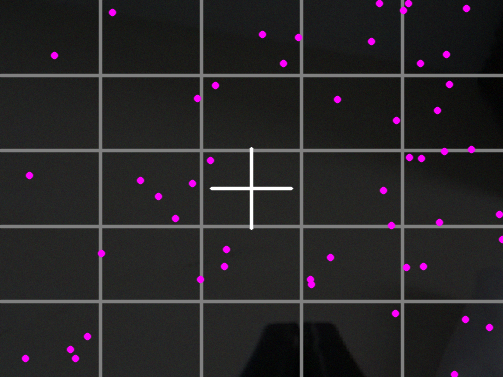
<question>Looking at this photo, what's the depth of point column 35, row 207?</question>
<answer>40.2 centimeters.</answer>
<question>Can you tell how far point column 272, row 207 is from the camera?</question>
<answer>43.4 centimeters.</answer>
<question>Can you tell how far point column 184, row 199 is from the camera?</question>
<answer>42.9 centimeters.</answer>
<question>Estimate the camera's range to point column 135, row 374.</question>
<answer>31.2 centimeters.</answer>
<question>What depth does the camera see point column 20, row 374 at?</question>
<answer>30.4 centimeters.</answer>
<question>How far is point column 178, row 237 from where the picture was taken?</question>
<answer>39.6 centimeters.</answer>
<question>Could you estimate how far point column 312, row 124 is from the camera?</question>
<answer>53.6 centimeters.</answer>
